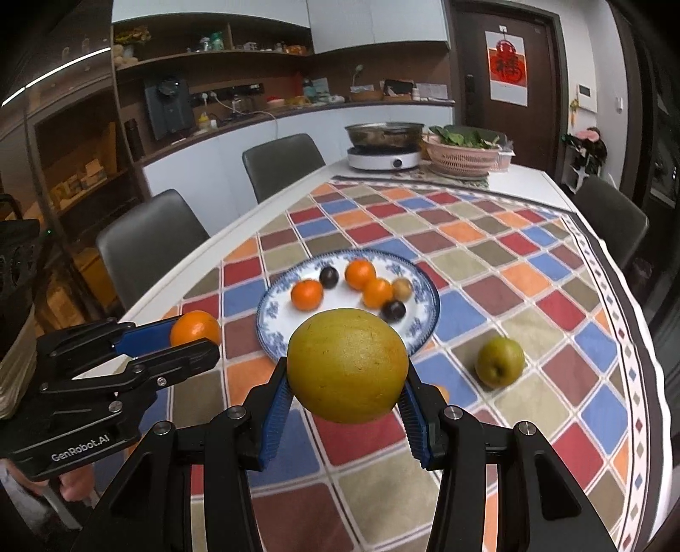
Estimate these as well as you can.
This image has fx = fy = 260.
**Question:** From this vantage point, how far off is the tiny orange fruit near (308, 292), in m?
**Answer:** roughly 0.305 m

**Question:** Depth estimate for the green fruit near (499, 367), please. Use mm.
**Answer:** roughly 193 mm

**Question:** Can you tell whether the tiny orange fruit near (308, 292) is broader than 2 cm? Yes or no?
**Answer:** yes

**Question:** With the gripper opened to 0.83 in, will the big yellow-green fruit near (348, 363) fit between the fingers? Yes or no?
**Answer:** no

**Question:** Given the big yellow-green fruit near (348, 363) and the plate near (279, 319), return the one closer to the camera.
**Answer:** the big yellow-green fruit

